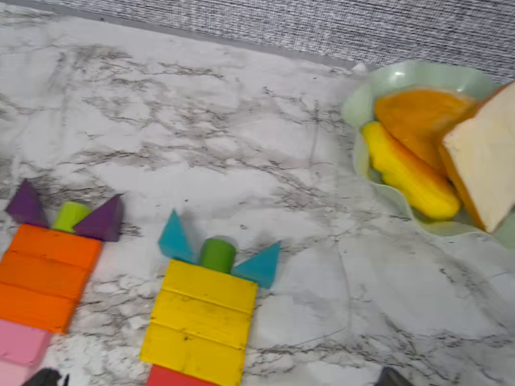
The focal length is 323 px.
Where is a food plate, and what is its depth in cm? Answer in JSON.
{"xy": [414, 70], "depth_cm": 39.7}
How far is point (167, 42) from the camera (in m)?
0.533
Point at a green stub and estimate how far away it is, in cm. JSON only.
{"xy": [216, 252], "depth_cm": 33.2}
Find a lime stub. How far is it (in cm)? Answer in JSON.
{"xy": [68, 217], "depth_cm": 35.1}
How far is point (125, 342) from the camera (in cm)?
30.6
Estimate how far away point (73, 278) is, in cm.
32.1
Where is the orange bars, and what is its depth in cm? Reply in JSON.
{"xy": [42, 276], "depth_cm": 32.1}
